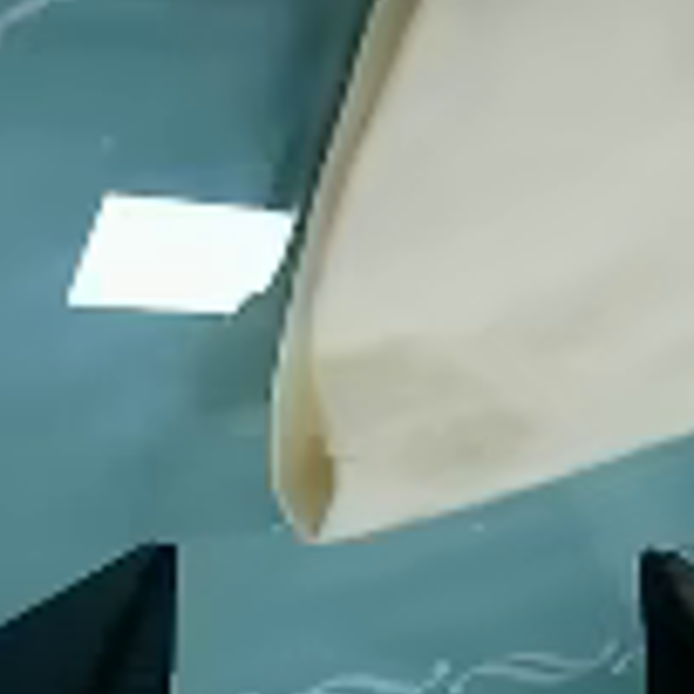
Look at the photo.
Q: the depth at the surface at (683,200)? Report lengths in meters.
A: Somewhere near 0.211 meters.
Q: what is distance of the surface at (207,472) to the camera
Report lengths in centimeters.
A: The depth is 20.6 centimeters.
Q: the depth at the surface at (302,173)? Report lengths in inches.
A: That's 7.2 inches.
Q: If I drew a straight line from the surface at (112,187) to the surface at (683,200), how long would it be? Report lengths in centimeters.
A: The distance is about 7.8 centimeters.
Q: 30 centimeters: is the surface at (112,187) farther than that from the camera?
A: Nope.
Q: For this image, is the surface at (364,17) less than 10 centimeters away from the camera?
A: Nope.
